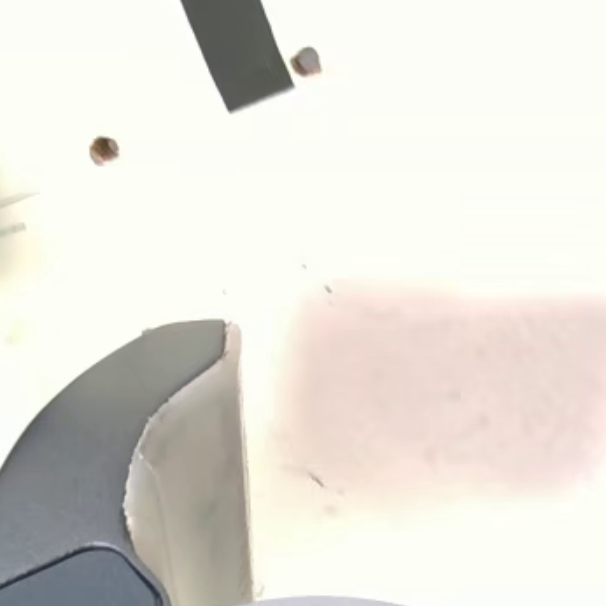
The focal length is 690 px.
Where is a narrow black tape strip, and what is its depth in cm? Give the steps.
Pixel: (232, 37)
Endpoints: (199, 43), (265, 16)
Size in pixels = sqrt((265 - 199)^2 + (43 - 16)^2) = 71 px
Real size ≈ 1.9 cm
Depth = focal length * real size / size in pixels = 690 * 1.9 / 71 = 18.5 cm
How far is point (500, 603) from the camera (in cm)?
29.0
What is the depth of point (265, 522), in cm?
28.7
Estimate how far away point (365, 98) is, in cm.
18.5
